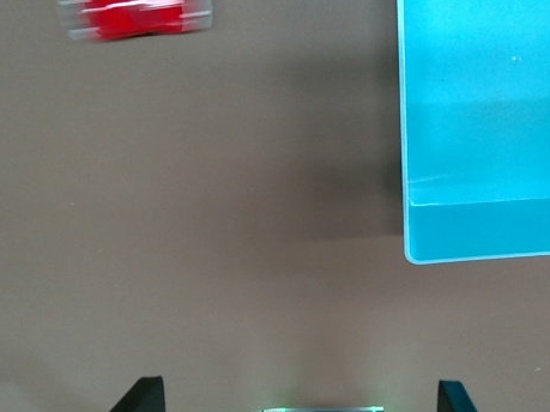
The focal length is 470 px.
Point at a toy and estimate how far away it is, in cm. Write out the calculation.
Location: (132, 10)
Edge pixels: (61, 18), (211, 2)
Size in the image = sqrt((211 - 61)^2 + (18 - 2)^2) = 151 px
Real size: about 14.6 cm
Distance = focal length * real size / size in the image = 470 * 14.6 / 151 = 45.4 cm
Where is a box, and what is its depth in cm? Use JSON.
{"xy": [537, 228], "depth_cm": 46.9}
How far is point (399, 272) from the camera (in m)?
0.56
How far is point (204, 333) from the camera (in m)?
0.61
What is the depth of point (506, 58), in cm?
44.2
